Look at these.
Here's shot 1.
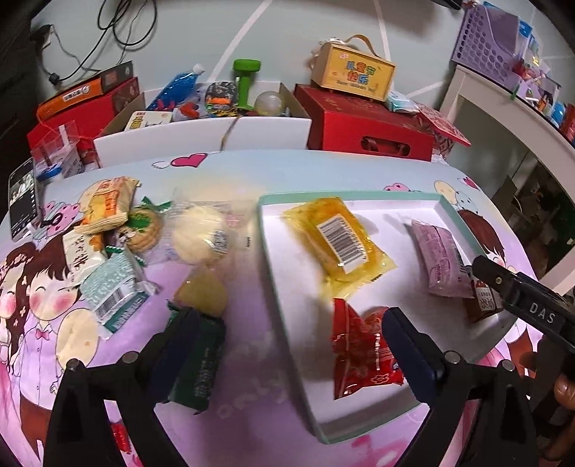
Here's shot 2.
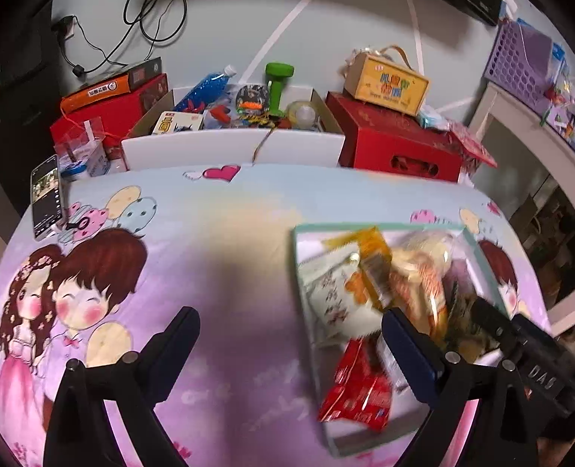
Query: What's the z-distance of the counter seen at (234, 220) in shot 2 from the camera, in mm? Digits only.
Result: 275
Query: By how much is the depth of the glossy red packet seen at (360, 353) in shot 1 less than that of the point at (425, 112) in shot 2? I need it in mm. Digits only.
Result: 374
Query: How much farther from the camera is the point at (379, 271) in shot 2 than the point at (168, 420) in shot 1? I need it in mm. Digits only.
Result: 86
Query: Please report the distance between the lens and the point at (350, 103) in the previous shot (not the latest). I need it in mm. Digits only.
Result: 491
